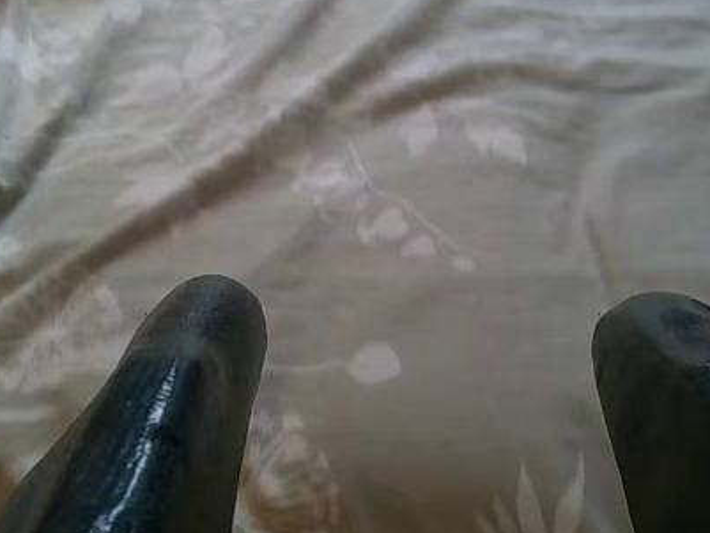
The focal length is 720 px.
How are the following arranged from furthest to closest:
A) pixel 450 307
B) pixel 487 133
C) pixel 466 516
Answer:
pixel 487 133 → pixel 450 307 → pixel 466 516

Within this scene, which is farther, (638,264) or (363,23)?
(363,23)

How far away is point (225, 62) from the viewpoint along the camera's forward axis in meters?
0.426

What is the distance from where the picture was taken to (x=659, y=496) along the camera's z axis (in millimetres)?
82

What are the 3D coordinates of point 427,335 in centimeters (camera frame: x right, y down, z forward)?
(3.3, 3.2, 32.5)

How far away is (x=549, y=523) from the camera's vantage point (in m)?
0.287

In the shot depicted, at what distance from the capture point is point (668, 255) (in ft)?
1.138

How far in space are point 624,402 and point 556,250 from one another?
0.267 metres

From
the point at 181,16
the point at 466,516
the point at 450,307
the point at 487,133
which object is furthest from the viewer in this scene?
the point at 181,16

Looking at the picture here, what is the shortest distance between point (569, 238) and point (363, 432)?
0.471ft

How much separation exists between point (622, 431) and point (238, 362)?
52 mm

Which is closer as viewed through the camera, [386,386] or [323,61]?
[386,386]

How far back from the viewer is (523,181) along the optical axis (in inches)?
14.78

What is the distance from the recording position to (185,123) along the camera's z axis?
0.398 metres

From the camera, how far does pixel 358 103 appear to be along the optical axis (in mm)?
407

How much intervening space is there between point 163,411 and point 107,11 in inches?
17.48

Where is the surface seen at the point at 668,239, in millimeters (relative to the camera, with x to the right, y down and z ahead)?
(157, -13, 353)

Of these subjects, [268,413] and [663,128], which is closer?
[268,413]

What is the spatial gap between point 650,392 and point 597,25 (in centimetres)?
41.9

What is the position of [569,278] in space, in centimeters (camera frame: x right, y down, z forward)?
(10.3, 0.6, 34.1)

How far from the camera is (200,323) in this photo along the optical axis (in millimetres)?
86

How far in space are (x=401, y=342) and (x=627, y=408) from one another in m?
0.233

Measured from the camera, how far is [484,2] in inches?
18.20
